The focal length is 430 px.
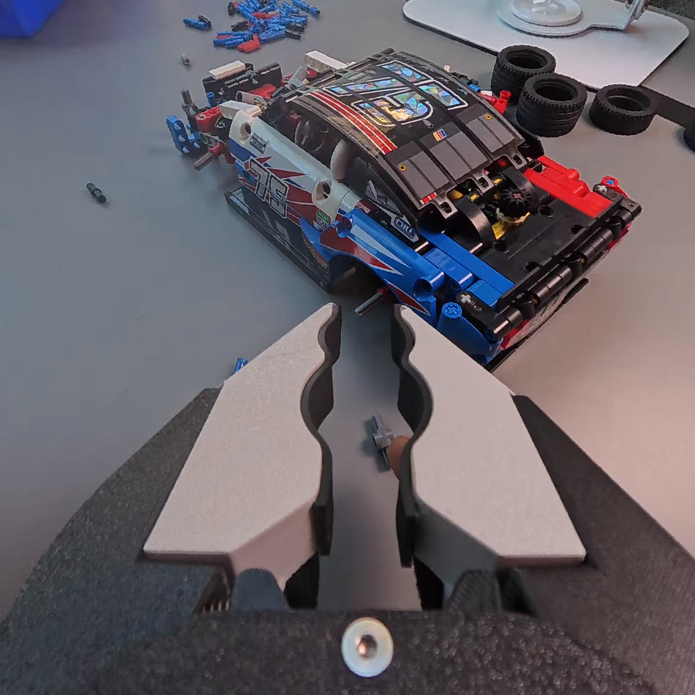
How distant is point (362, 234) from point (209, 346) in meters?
0.090

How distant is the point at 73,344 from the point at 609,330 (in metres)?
0.261

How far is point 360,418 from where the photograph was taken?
0.186 meters

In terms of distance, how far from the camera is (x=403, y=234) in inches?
6.85

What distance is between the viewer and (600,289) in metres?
0.219

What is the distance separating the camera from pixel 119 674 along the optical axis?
0.049 metres

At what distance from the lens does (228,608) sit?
0.064m

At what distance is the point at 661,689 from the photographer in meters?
0.047

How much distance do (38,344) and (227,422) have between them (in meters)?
0.175

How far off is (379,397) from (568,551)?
13.0 cm

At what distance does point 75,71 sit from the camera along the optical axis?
352 millimetres

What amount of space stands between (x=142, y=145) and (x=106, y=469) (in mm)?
224

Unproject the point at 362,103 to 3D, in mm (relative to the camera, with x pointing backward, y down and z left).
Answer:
(-191, -109, -7)

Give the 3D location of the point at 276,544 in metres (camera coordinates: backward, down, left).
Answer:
(-0.067, 0.031, 0.011)

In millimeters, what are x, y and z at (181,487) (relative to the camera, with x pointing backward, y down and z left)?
(-75, 24, 28)

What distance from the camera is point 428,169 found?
0.581 feet

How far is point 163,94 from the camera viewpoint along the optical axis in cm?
33.2
